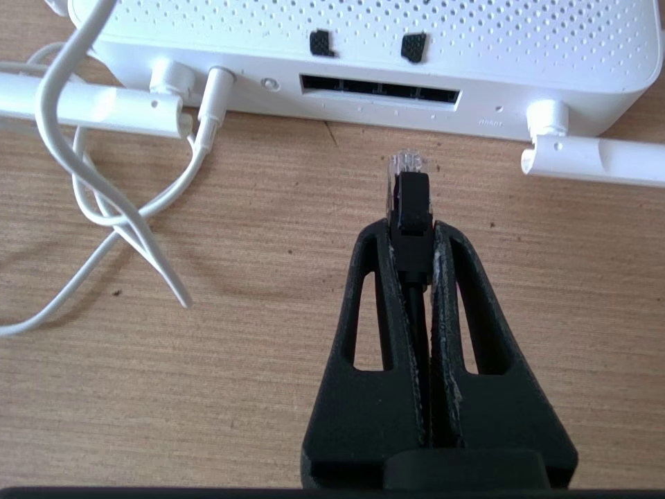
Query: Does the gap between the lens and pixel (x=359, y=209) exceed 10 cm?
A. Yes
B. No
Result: A. Yes
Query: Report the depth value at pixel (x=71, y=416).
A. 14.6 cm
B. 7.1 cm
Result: A. 14.6 cm
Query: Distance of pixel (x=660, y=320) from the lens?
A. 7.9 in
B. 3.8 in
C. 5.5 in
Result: C. 5.5 in
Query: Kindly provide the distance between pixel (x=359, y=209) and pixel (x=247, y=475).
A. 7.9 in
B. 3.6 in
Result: B. 3.6 in
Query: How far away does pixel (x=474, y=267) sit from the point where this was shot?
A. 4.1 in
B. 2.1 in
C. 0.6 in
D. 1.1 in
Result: A. 4.1 in
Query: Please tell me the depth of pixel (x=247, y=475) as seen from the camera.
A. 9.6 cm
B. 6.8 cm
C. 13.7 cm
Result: C. 13.7 cm
